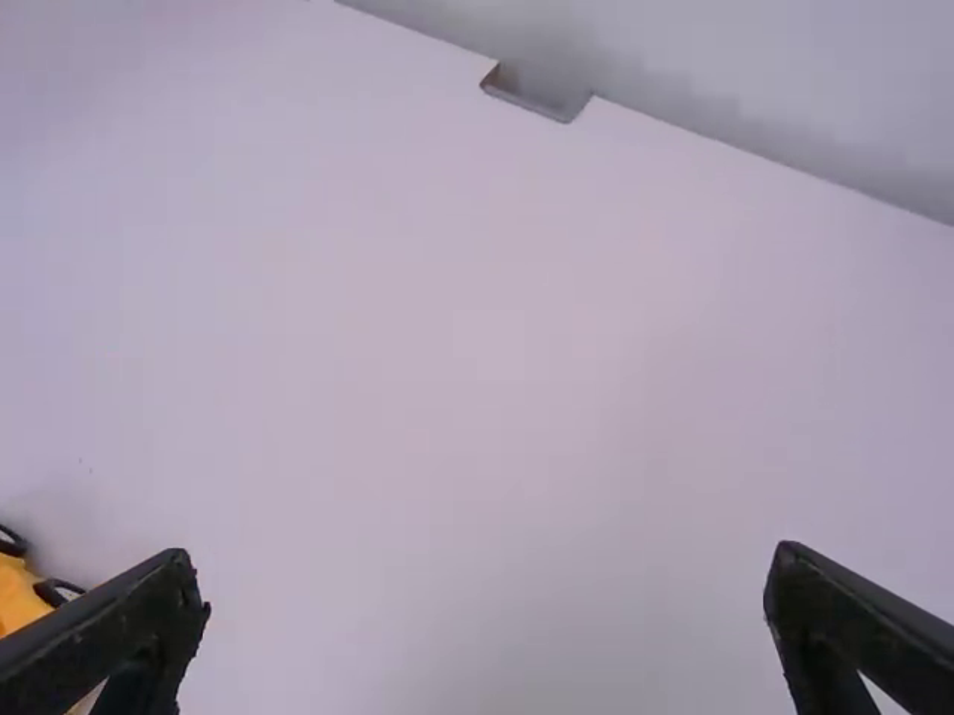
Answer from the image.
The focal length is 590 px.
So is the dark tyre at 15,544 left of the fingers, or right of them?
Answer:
left
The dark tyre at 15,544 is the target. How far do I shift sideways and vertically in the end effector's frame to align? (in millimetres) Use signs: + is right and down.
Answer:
(-190, 96)
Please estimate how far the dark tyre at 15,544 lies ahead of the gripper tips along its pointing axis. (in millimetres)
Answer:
109
